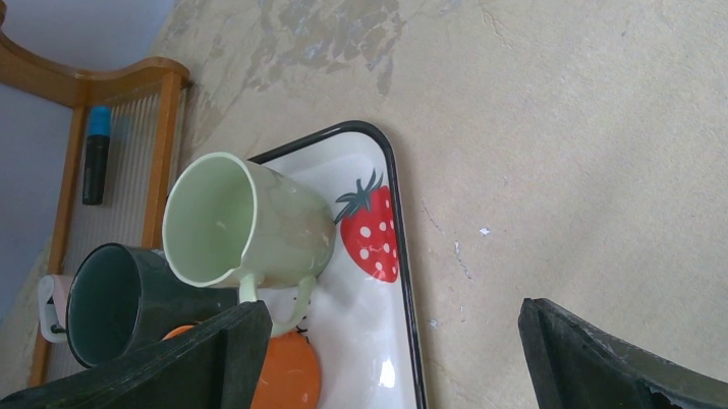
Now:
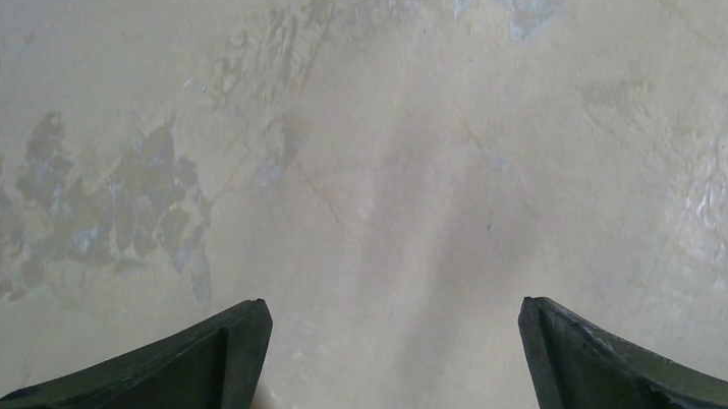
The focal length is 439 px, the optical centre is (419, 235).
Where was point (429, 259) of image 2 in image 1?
[565, 59]
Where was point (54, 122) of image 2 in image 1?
out of view
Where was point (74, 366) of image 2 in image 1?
[286, 136]
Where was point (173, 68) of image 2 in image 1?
out of view
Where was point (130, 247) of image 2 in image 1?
[341, 55]
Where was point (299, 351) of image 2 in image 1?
[446, 128]
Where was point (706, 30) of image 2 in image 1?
out of view
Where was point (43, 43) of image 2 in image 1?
out of view
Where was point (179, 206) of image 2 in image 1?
[381, 25]
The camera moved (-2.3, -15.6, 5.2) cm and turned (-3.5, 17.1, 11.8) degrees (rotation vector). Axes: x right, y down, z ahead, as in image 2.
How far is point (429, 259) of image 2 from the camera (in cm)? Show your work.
Same point in image 1: (565, 59)
Lens distortion: small
With the camera's turn undone = (565, 59) rotated by (3.5, -17.1, -11.8) degrees = (391, 22)
Parallax in y = 22 − 259 = -237 px
Pixels from centre = 22 − 235 = -213 px
Depth = (focal length × move down − pixels from centre × move ahead) ÷ parallax = (439 × (-15.6) − (-213) × 5.2) ÷ (-237) = (-6848.4 − (-1107.6)) ÷ (-237) = -5740.8 ÷ (-237) = 24.2 cm
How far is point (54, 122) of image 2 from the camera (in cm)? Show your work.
Same point in image 1: out of view, so can't triangulate
Depth by eye ≈ 28.5 cm
